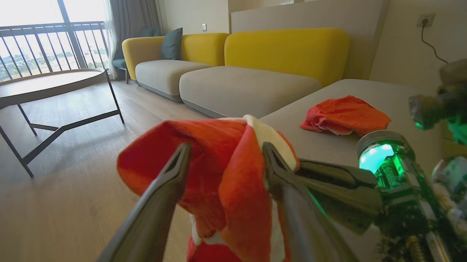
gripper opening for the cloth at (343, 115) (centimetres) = 10.8
